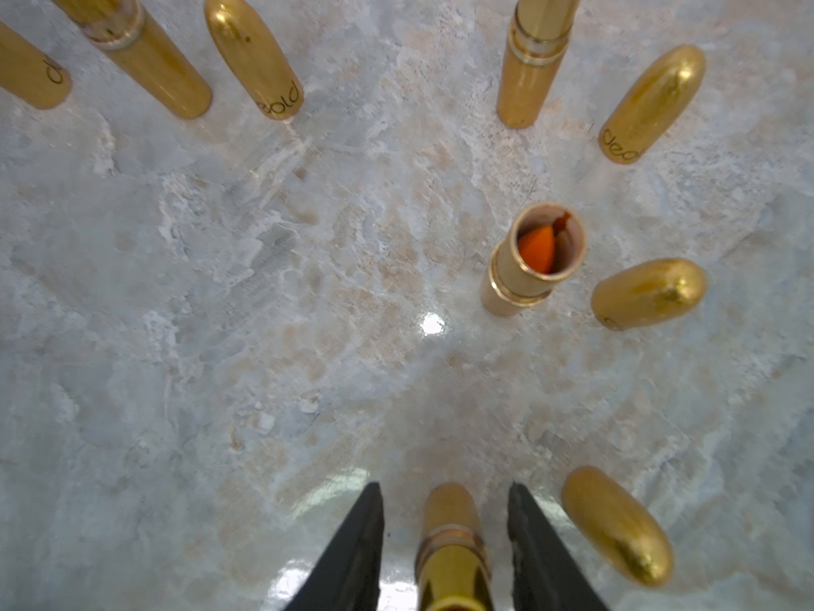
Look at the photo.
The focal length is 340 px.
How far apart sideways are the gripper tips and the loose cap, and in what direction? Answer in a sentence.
The sideways correction needed to align the end effector with the loose cap is 4.5 centimeters right.

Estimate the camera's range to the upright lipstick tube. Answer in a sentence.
Along the camera's viewing axis, the upright lipstick tube is 8.7 centimeters out.

